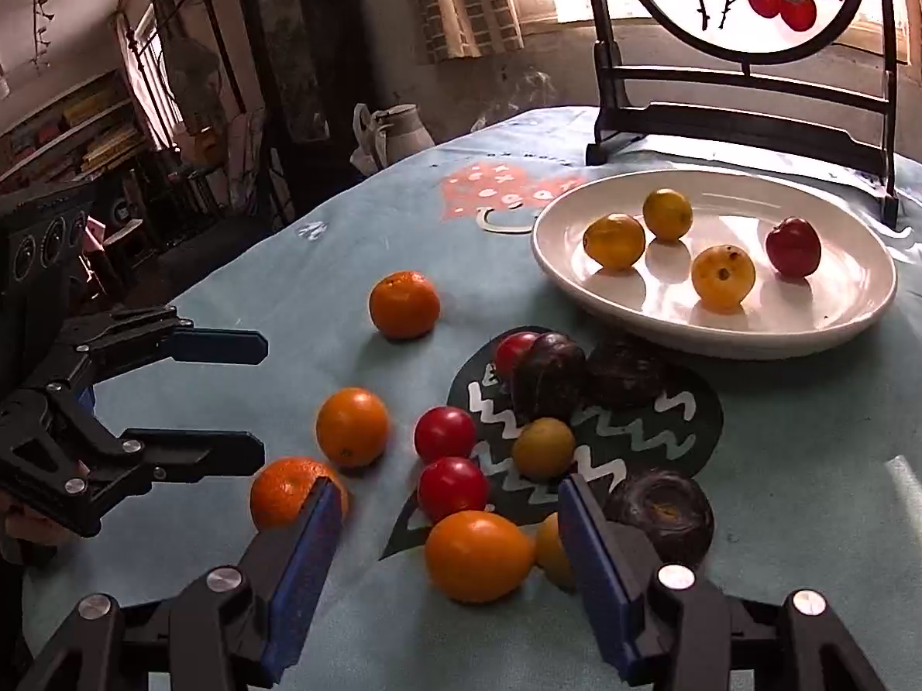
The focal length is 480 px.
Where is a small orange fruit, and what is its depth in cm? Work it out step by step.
Location: (352, 421)
Edge pixels: (352, 387), (352, 468)
Size in pixels = 468 - 387 = 81 px
Actual size ≈ 3.9 cm
Depth = focal length · actual size / size in pixels = 480 · 3.9 / 81 = 23.1 cm
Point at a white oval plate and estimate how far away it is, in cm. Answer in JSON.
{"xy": [783, 319], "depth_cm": 22.5}
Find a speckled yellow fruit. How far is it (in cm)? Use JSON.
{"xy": [615, 238], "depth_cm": 28.0}
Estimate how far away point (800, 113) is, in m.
0.74
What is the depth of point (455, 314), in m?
0.32
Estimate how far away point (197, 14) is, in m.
1.64
